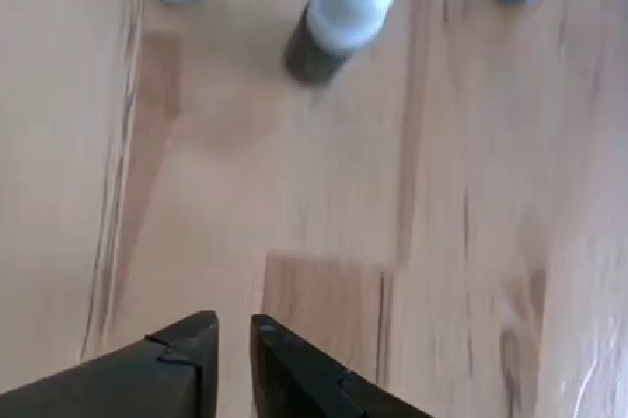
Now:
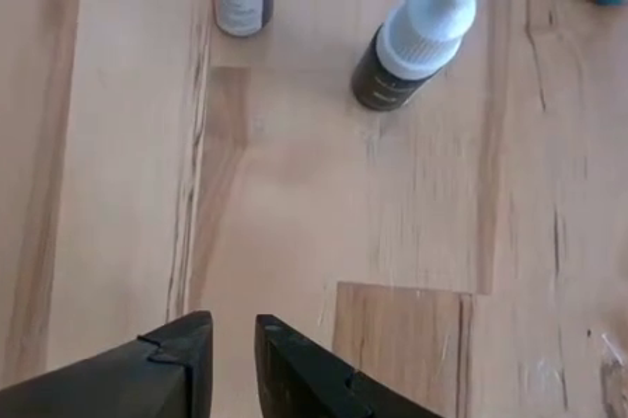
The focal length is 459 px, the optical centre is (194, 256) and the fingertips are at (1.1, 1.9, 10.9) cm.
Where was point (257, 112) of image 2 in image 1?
[189, 81]
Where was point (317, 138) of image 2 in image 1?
[249, 110]
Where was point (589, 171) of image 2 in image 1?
[494, 156]
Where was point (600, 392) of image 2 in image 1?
[500, 359]
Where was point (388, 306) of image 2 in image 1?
[315, 278]
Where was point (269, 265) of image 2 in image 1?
[200, 238]
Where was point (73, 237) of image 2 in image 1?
out of view
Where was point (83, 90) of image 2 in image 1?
[7, 46]
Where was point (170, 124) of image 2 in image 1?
[101, 84]
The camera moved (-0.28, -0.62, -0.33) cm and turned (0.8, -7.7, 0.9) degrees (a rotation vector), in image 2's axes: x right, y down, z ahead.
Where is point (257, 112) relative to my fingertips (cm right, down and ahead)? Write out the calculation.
In image 1: (189, 81)
Lens distortion: small
With the camera's turn undone = (189, 81) rotated by (-0.8, 7.7, -0.9) degrees = (248, 87)
Parallax in y = 87 - 112 = -25 px
Pixels from centre = 87 - 256 = -169 px
Depth = (focal length · move down - pixels from centre · move ahead) / parallax = (459 · (-0.62) - (-169) · (-0.33)) / (-25) = (-284.58 - 55.77) / (-25) = -340.35 / (-25) = 13.6 cm
Right of the camera = (x - centre x) · depth / focal length = (257 - 194) · 13.6 / 459 = 1.9 cm
Down from the camera = (y - centre y) · depth / focal length = (112 - 256) · 13.6 / 459 = -4.3 cm
From the fingertips = (right, down, depth) - fingertips = (1.9, -4.3, 13.6) - (1.1, 1.9, 10.9) = (0.8, -6.2, 2.7) cm
Between the fingers? no
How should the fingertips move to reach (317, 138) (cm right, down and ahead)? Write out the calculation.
In image 1: (249, 110)
Lens distortion: small
With the camera's turn undone = (249, 110) rotated by (-0.8, 7.7, -0.9) degrees = (310, 112)
Parallax in y = 112 - 138 = -26 px
Pixels from centre = 112 - 256 = -144 px
Depth = (focal length · move down - pixels from centre · move ahead) / parallax = (459 · (-0.62) - (-144) · (-0.33)) / (-26) = (-284.58 - 47.52) / (-26) = -332.1 / (-26) = 12.8 cm
Right of the camera = (x - centre x) · depth / focal length = (317 - 194) · 12.8 / 459 = 3.4 cm
Down from the camera = (y - centre y) · depth / focal length = (138 - 256) · 12.8 / 459 = -3.3 cm
From the fingertips = (right, down, depth) - fingertips = (3.4, -3.3, 12.8) - (1.1, 1.9, 10.9) = (2.3, -5.2, 1.9) cm
Between the fingers? no
